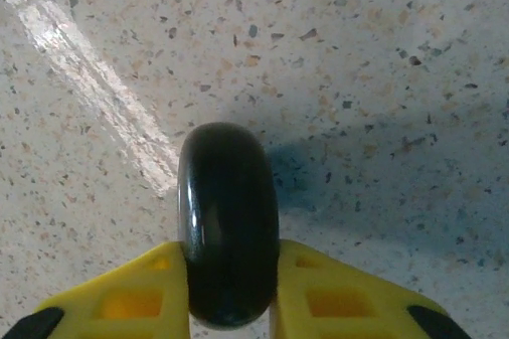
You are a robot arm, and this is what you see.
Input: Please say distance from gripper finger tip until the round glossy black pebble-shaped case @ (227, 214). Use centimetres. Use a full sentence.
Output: The round glossy black pebble-shaped case @ (227, 214) is located 2.1 cm from the end effector's fingertips.
